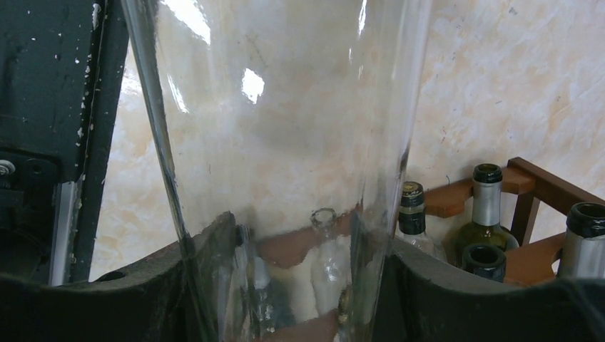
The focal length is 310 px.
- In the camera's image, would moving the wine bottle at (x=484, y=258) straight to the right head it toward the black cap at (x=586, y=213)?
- yes
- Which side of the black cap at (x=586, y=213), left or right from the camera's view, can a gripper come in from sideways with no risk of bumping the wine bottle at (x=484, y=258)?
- right
